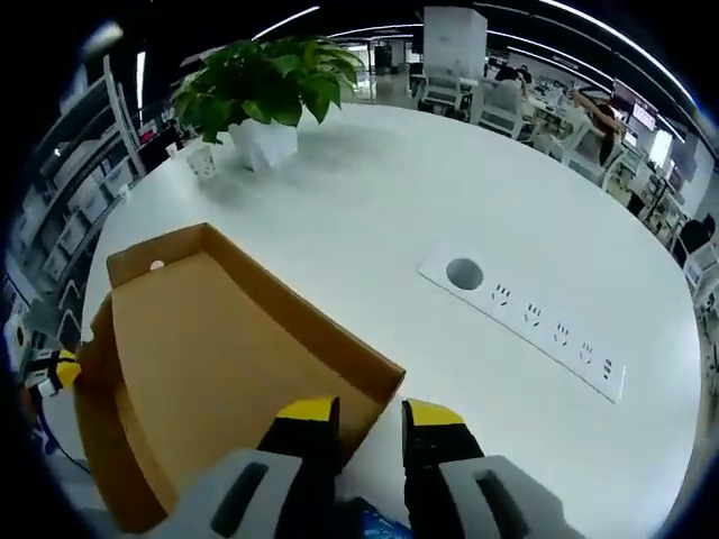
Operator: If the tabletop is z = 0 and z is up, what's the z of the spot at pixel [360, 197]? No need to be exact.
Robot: 0 cm.
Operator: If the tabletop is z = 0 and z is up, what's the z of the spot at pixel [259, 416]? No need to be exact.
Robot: 3 cm.
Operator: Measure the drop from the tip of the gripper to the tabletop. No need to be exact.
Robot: 6 cm.
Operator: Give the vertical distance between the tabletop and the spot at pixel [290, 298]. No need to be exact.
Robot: 4 cm.
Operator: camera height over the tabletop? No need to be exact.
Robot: 20 cm.
